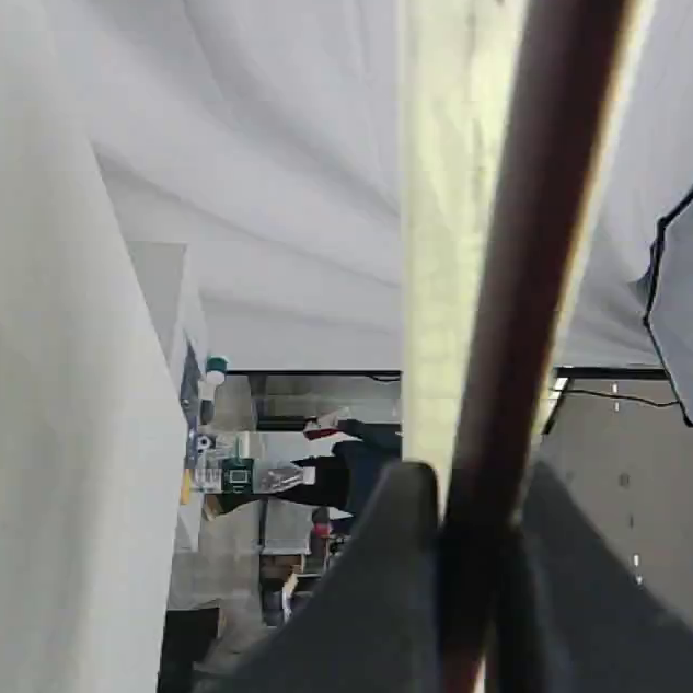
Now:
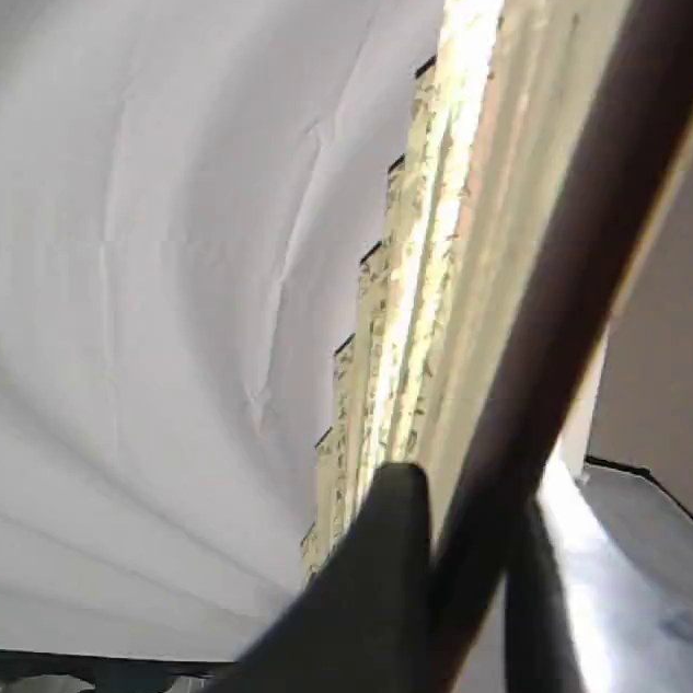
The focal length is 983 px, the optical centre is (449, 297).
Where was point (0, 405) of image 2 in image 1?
[260, 129]
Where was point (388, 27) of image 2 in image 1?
out of view
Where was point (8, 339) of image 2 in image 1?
[258, 54]
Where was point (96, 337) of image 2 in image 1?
[347, 41]
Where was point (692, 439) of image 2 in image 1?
out of view
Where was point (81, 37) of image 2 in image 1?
out of view
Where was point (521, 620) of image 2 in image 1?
on the gripper
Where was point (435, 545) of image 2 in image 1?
on the gripper
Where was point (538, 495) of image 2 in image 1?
on the gripper
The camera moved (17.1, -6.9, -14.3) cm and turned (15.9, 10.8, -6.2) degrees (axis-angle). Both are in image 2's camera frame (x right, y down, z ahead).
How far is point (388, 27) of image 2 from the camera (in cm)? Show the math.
In image 1: out of view, so can't triangulate
Estimated depth: about 139.2 cm
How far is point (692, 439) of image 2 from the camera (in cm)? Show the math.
In image 1: out of view, so can't triangulate
Estimated depth: about 378.4 cm
